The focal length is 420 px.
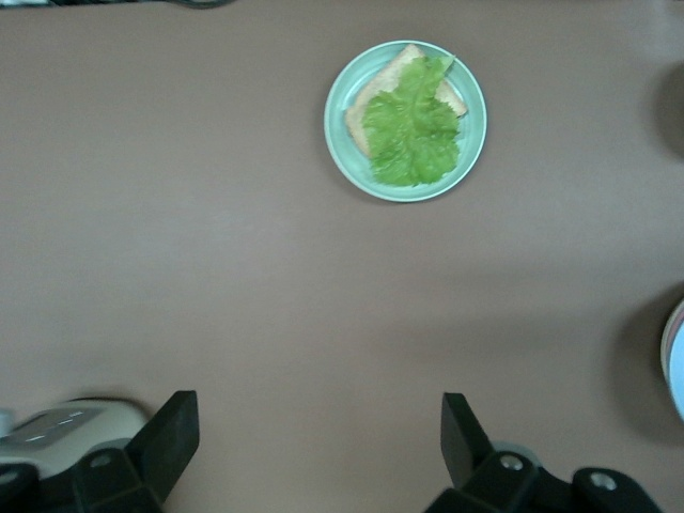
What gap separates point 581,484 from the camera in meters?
0.095

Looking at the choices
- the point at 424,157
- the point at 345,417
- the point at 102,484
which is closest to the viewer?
the point at 102,484

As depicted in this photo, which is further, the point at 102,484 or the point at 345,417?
the point at 345,417

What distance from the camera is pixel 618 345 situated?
53.3cm

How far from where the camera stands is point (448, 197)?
1.742 ft

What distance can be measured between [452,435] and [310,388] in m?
0.430

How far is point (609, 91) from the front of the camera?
523 mm

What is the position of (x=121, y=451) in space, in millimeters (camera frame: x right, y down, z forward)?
(-60, 51, 110)

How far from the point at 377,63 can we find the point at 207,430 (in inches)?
20.54

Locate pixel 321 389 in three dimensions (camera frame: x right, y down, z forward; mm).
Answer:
(-32, 168, 541)

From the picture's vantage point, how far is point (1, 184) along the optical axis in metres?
0.540

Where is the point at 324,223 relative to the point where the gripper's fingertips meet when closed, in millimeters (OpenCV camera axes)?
(-17, -110, 371)

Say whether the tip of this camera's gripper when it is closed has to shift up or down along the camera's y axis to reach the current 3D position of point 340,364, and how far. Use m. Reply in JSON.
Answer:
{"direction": "down", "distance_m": 0.073}

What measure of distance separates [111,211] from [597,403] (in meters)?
0.684

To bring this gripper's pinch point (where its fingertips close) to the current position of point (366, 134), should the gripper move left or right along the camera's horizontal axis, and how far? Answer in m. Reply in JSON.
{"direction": "right", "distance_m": 0.035}

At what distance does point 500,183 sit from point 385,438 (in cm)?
36.4

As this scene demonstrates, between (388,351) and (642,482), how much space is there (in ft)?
1.232

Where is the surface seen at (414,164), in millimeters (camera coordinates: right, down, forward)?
(85, -119, 509)

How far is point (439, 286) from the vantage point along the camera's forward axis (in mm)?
534

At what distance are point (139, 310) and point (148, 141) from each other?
221mm

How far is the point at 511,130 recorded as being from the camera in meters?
0.527

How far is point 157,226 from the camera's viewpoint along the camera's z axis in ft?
1.768

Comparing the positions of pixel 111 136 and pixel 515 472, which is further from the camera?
pixel 111 136

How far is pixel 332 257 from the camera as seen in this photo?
536mm

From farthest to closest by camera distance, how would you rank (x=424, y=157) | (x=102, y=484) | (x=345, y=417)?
(x=345, y=417) > (x=424, y=157) > (x=102, y=484)

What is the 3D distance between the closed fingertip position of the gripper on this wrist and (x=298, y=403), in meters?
0.401
